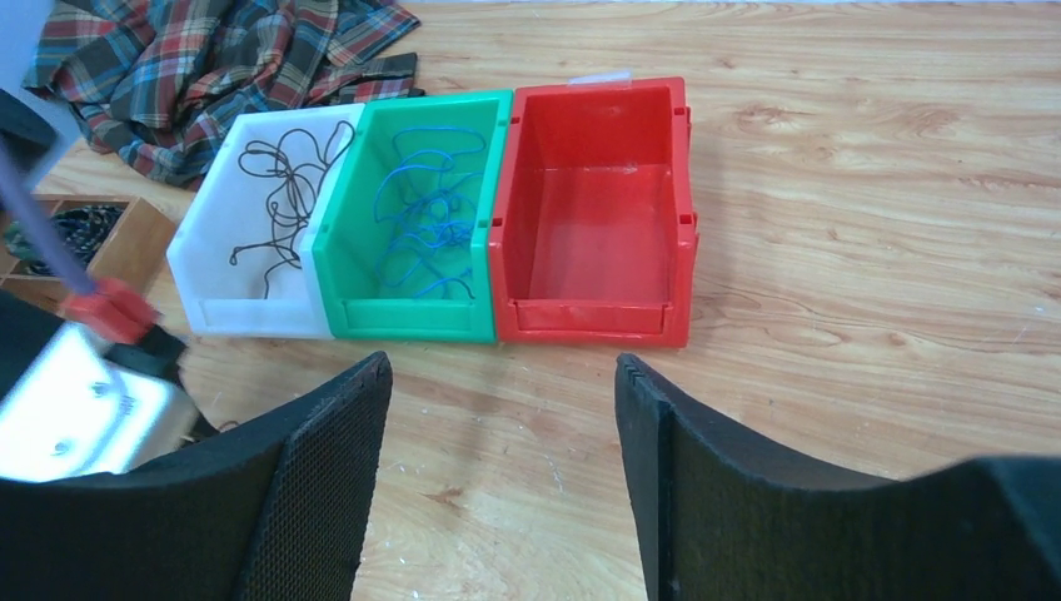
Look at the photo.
the red bin grasp width (centimetres)	12.0
white bin (x, y)	(205, 269)
